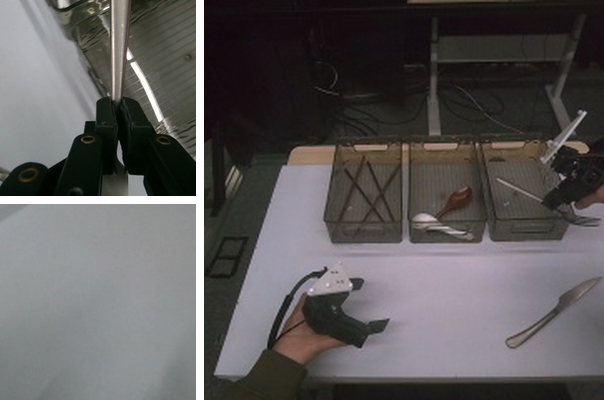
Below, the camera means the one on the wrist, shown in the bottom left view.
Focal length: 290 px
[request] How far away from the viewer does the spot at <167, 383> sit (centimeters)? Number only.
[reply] 13.4
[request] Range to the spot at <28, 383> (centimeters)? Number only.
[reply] 12.5
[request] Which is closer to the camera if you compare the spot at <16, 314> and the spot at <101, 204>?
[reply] spot at <16, 314>
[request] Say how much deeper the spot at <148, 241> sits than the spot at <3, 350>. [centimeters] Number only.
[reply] 6.6
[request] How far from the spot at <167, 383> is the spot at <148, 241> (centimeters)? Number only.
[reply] 10.3
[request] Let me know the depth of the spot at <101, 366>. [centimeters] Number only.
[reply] 13.5
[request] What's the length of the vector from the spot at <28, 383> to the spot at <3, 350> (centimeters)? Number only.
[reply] 2.1
